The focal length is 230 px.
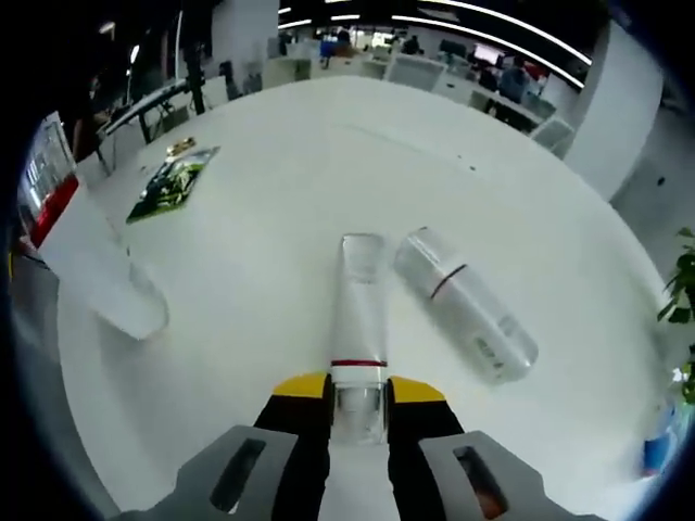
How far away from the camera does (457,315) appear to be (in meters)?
0.13

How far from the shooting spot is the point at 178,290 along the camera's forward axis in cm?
13.9

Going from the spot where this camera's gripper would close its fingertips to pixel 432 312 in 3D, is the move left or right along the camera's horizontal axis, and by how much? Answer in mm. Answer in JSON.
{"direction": "right", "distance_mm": 38}

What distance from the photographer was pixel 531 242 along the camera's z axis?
20.9 cm

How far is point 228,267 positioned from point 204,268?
24mm

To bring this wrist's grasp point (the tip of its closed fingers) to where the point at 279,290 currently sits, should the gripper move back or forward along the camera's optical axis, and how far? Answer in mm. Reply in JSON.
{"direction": "forward", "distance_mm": 23}

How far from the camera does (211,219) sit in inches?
7.20

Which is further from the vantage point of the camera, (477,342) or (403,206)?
(403,206)

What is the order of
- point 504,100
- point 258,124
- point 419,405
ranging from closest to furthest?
point 419,405 < point 258,124 < point 504,100

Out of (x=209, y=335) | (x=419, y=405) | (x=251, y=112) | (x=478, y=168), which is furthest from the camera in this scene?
(x=251, y=112)

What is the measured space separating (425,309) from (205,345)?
0.15m

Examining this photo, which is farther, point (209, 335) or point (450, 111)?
point (450, 111)

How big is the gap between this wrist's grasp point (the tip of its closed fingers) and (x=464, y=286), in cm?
6.9

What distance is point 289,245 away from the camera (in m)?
0.17

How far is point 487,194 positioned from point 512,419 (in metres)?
0.25

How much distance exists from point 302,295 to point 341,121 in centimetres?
33.4

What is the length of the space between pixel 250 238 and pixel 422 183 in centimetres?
18.8

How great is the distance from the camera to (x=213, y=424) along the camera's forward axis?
0.09m

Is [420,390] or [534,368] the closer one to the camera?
[420,390]

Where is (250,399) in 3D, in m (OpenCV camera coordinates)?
(-0.066, 0.076, 0.107)

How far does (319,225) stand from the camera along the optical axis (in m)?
0.19

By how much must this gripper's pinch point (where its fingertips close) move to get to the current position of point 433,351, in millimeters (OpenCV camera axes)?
(35, -3, 9)

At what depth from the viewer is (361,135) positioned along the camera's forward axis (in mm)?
303

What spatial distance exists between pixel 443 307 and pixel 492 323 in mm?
34

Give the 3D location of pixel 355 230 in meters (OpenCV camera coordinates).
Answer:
(-0.005, -0.033, 0.188)

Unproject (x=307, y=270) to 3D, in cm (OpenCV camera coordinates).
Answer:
(-3.9, 0.0, 16.1)

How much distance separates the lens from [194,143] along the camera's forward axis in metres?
0.29
